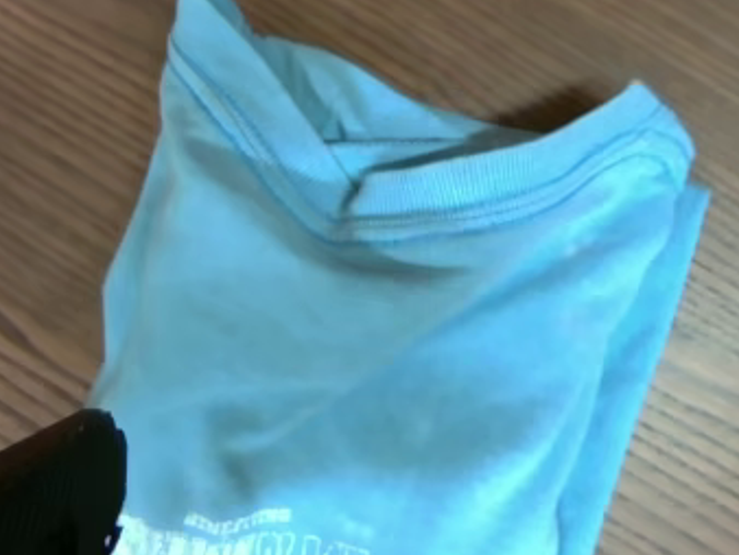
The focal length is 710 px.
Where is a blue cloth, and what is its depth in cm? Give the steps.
Position in the image: (399, 274)
Edge pixels: (113, 265), (643, 397)
Apparent size = sqrt((643 - 113)^2 + (397 - 265)^2) = 546 px
Physical size ≈ 18.2 cm
Distance = focal length * physical size / apparent size = 710 * 18.2 / 546 = 23.7 cm
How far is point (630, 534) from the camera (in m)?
0.253
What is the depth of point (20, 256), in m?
0.248
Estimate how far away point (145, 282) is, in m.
0.214
